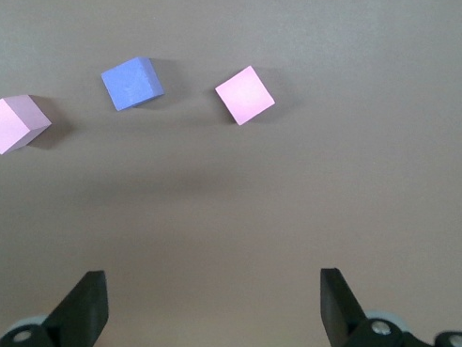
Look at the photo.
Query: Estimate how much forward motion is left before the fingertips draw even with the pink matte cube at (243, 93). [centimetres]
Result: 35.2 cm.
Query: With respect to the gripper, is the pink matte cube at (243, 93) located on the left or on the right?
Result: Right.
